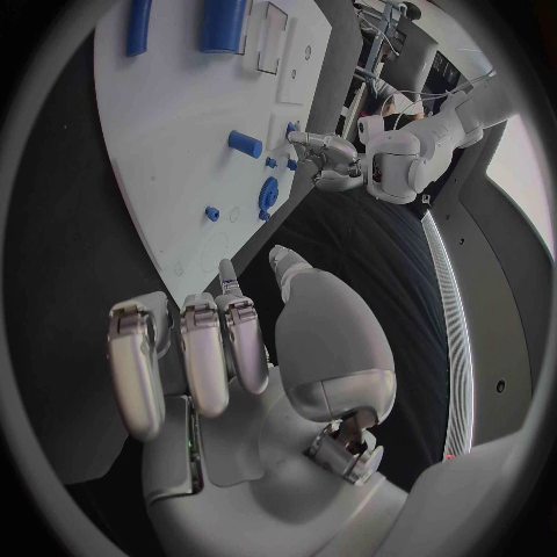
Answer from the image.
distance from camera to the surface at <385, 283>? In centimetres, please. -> 106.0cm
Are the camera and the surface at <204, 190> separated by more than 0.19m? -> No
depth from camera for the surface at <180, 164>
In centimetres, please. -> 10.8cm
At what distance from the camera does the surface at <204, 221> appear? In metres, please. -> 0.173m
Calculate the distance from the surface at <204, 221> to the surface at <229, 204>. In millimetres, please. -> 48mm
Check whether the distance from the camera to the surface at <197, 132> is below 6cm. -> No
